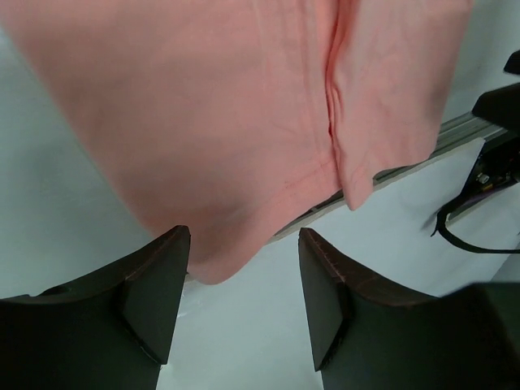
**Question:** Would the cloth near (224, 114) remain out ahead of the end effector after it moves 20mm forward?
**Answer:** yes

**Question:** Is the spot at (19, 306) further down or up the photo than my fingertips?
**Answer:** down

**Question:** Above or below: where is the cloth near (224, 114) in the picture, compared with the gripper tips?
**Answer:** above

